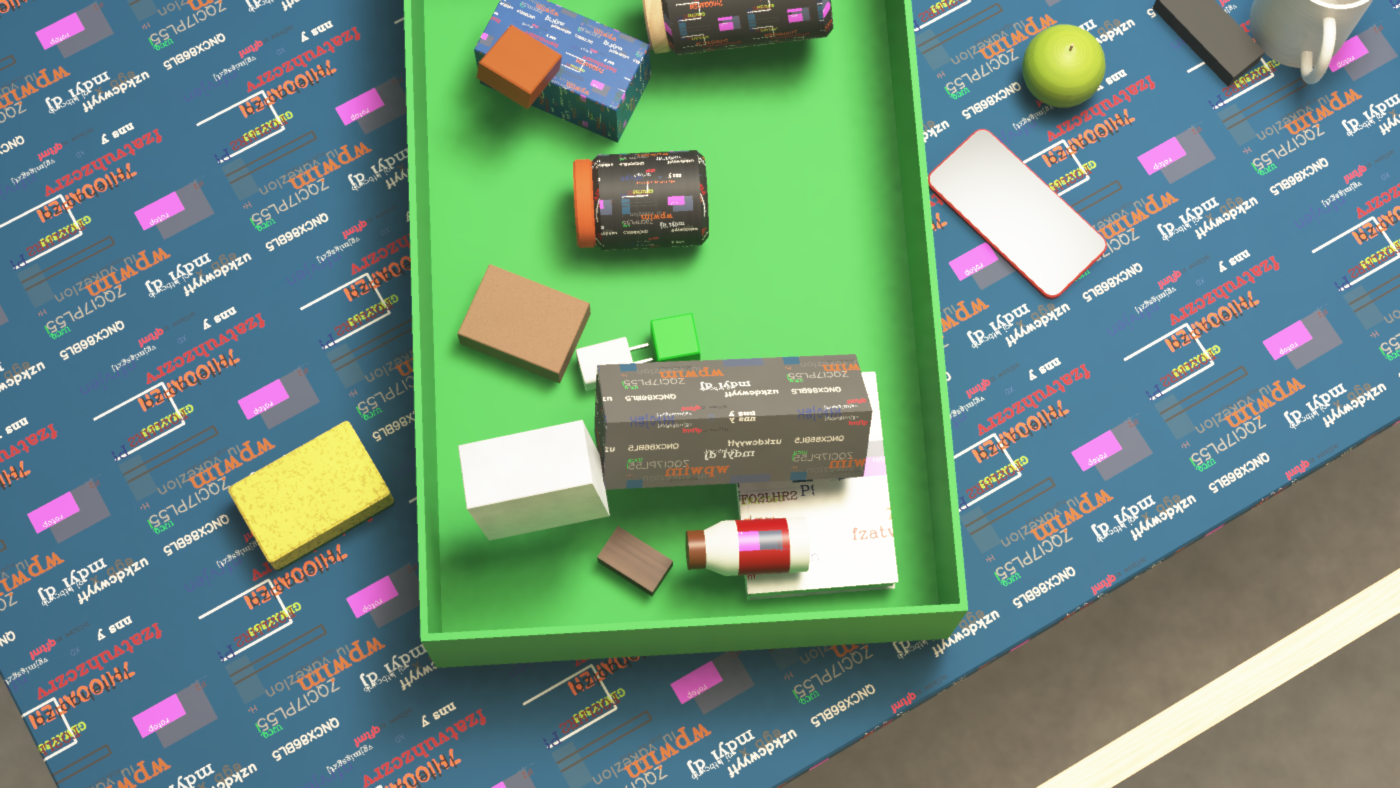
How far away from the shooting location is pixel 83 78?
6.231 feet

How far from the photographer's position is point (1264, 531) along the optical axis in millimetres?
2565

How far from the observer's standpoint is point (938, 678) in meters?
1.771

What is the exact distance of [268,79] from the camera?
1902mm

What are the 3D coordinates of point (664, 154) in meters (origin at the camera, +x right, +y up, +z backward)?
(-0.028, 0.191, -1.817)

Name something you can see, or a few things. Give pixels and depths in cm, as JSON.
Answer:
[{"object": "mug", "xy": [1304, 31], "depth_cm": 185.8}, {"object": "bottle", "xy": [750, 547], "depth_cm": 172.3}]

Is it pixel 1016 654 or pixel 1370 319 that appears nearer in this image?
pixel 1370 319

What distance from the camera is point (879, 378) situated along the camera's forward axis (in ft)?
6.020

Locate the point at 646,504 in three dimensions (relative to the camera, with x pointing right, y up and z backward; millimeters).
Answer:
(-42, -88, -1803)

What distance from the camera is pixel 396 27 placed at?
1.917 m

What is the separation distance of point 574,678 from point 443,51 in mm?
541

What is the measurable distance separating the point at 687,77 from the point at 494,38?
0.561 feet

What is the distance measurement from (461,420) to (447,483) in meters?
0.053

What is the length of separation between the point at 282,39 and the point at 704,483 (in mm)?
542

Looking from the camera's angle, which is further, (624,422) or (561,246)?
(561,246)

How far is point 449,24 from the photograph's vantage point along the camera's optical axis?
6.282ft

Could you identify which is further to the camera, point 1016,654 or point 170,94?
point 1016,654

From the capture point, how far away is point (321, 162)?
74.09 inches
